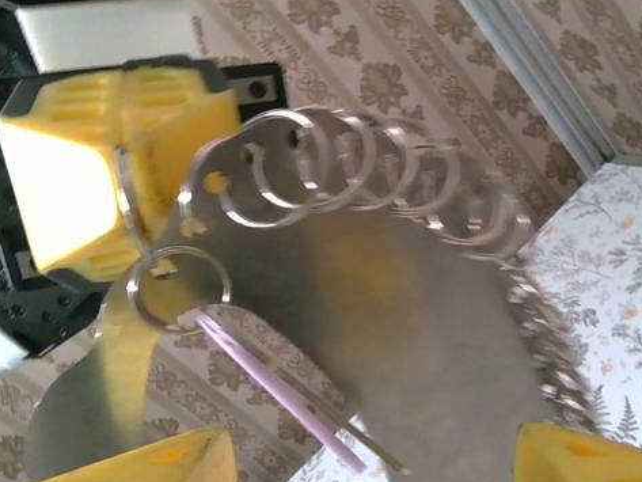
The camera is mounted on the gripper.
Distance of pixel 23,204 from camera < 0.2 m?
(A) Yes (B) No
A
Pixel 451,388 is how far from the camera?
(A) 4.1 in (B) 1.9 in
A
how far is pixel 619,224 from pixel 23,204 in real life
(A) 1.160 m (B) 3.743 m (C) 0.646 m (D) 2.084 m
C
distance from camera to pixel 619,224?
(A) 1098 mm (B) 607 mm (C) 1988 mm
B
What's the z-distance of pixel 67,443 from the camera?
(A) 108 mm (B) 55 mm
A
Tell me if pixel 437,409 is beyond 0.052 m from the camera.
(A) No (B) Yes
B
